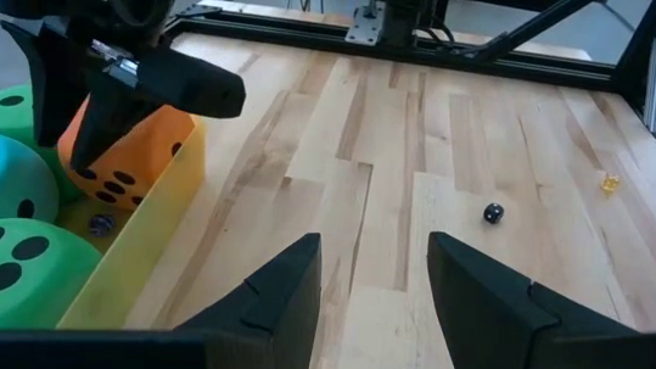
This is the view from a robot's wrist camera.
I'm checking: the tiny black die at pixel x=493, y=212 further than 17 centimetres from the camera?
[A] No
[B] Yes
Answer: B
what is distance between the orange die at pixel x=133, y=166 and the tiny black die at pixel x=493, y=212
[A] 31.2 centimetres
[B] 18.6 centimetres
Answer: A
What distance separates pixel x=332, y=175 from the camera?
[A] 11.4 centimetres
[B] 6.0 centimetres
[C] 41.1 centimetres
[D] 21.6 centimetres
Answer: C
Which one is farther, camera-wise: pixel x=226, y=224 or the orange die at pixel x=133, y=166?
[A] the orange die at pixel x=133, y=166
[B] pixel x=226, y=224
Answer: B
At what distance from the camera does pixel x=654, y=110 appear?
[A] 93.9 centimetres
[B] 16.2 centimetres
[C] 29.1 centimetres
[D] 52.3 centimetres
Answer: D
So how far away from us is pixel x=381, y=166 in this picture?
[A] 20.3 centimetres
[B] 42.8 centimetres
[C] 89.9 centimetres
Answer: B
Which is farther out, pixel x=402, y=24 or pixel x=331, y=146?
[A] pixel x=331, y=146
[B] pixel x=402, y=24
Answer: B
